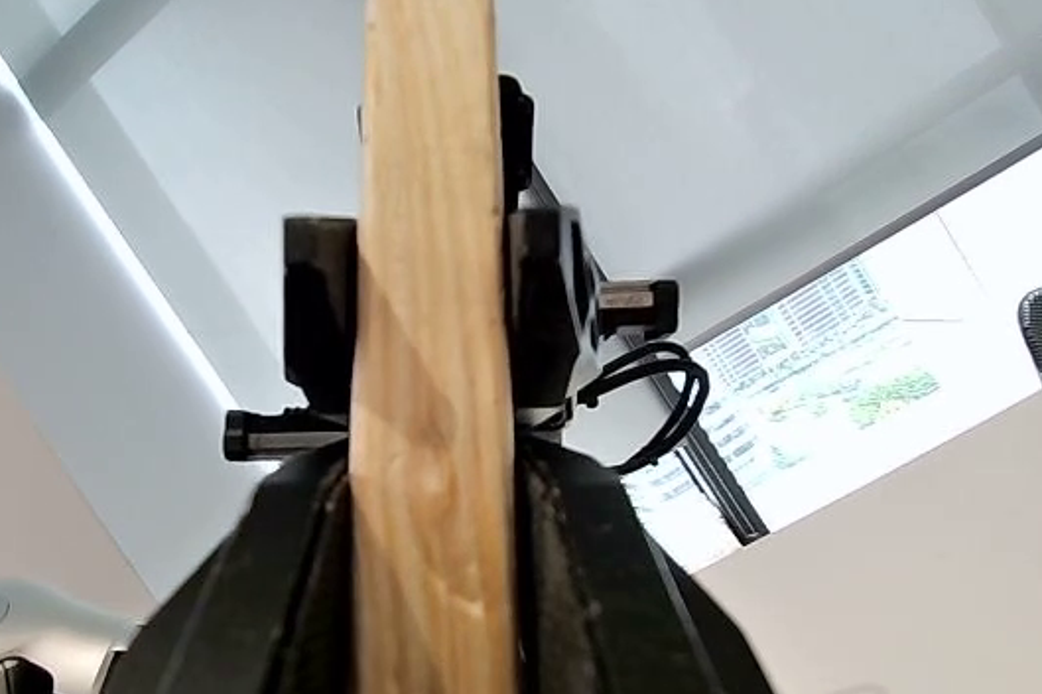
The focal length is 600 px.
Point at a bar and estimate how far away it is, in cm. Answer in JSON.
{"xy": [430, 399], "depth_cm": 8.0}
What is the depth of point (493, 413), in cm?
7.9
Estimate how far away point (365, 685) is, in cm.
7.1
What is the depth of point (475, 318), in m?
0.084
